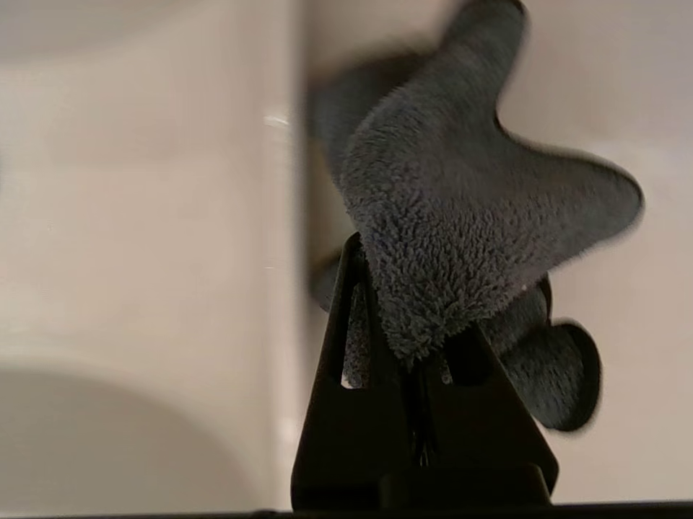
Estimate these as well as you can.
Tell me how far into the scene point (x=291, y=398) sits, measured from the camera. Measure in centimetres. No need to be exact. It's about 26 cm away.
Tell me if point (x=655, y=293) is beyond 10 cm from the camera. Yes.
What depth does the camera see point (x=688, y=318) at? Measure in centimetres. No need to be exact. It's 25 cm away.
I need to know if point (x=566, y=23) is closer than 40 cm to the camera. Yes.
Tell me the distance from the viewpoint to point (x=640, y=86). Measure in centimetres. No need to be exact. Maybe 23 cm.
